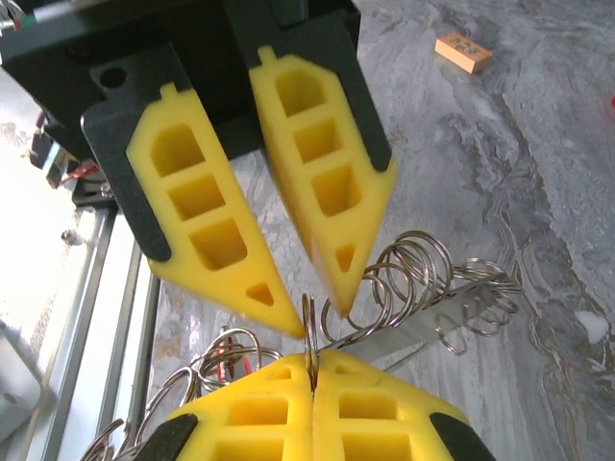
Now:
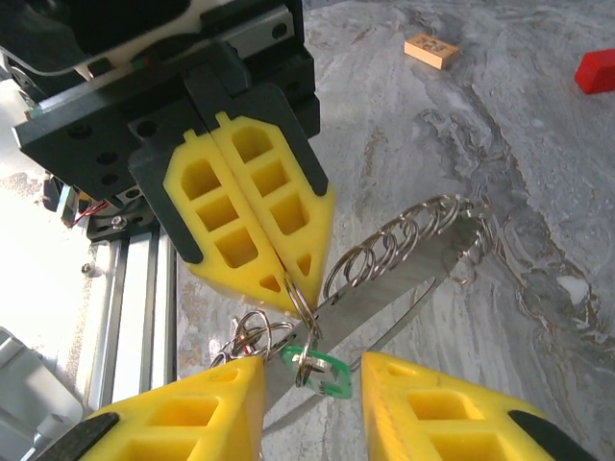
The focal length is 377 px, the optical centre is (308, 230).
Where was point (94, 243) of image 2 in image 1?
[79, 208]
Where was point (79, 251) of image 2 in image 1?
[62, 214]
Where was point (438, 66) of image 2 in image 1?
[469, 70]
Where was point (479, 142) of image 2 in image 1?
[504, 155]
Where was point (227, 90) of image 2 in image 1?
moved
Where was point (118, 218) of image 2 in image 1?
[108, 185]
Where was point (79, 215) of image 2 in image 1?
[66, 176]
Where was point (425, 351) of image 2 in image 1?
[425, 373]
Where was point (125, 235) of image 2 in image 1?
[114, 204]
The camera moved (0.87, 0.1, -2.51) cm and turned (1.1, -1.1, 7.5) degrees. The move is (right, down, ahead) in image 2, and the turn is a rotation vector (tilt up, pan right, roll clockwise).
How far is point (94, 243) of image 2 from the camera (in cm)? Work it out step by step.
Same point in image 1: (79, 208)
Lens distortion: small
With the camera's turn undone = (79, 208) rotated by (-1.1, 1.1, -7.5) degrees = (88, 245)
Shift in x = 88 − 94 = -6 px, too small to triangulate
Depth ≈ 35.9 cm
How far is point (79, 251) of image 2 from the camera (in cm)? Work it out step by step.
Same point in image 1: (62, 214)
Lens distortion: small
With the camera's turn undone = (62, 214) rotated by (-1.1, 1.1, -7.5) degrees = (73, 253)
Shift in x = 73 − 79 = -6 px, too small to triangulate
Depth ≈ 35.6 cm
